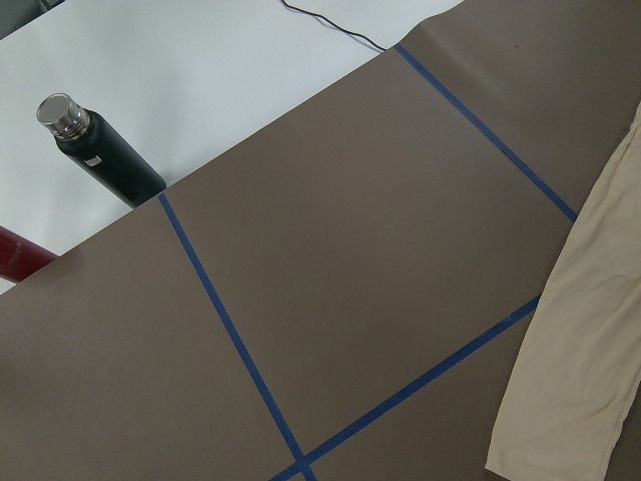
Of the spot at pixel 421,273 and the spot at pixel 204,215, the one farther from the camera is the spot at pixel 204,215.
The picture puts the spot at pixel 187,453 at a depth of 512 mm.
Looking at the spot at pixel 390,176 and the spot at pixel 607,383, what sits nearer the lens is the spot at pixel 607,383.
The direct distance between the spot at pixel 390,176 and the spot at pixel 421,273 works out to 134 mm.
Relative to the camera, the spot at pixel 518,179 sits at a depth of 562 mm.
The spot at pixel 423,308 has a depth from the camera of 525 mm.
